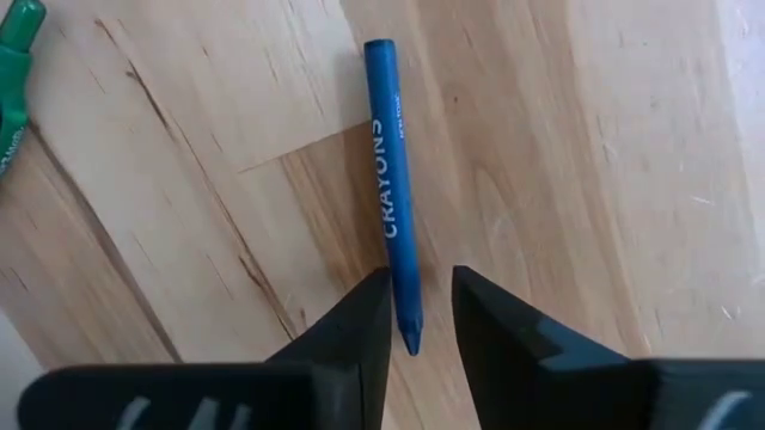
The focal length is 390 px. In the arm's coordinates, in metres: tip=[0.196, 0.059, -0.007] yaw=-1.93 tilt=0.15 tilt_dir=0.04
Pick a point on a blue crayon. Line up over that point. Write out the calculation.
Blue crayon: pixel (392, 179)
Where the gripper would land: (427, 281)
Offset right in the picture ≈ -0.009 m
Offset up in the picture ≈ 0.029 m
Picture right, in the arm's axes = (cos(yaw), sin(yaw)) = (cos(-1.93), sin(-1.93)) = (-0.352, -0.936)
Picture up, in the arm's axes = (-sin(yaw), cos(yaw)) = (0.936, -0.352)
Move = offset right · picture right + offset up · picture up = -0.009 · (-0.352, -0.936) + 0.029 · (0.936, -0.352) = (0.030, -0.002) m
New position = tip + move = (0.196, 0.059) + (0.030, -0.002) = (0.226, 0.057) m
Distance to move = √(0.030² + (-0.002)²) = 0.030 m
Lined up to begin with (within 0.02 m)? 0.030 ≥ 0.02, so no
